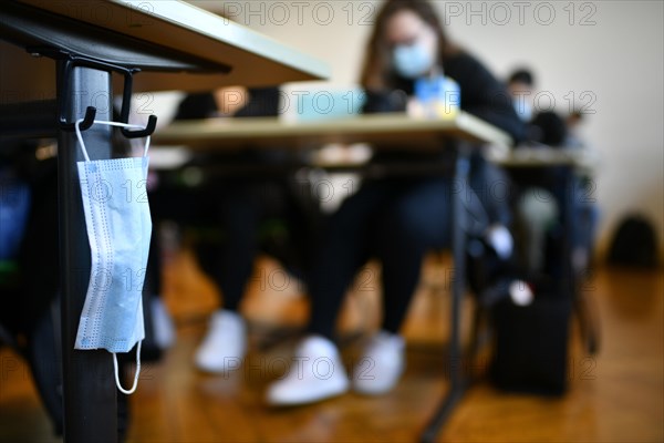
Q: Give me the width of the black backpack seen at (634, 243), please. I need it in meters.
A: 0.29 m
